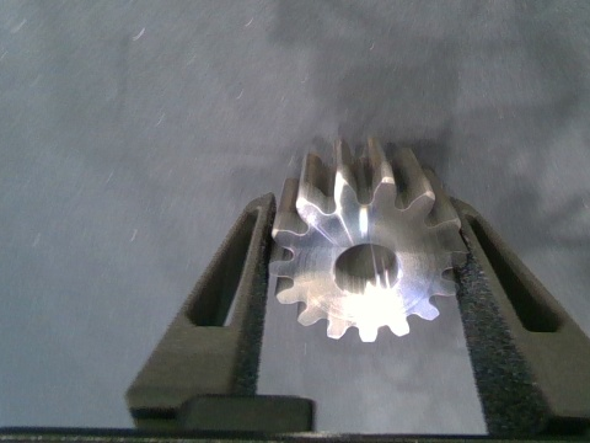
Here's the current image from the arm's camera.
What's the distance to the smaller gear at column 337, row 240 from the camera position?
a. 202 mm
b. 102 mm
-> b
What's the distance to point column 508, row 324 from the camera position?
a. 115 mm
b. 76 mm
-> b
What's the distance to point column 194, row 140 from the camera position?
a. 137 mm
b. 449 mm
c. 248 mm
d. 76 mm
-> a
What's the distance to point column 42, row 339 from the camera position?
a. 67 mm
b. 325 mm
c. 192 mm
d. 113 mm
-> c
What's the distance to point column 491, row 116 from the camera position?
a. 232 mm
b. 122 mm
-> b
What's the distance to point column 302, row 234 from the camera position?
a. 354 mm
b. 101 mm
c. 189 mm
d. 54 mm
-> b
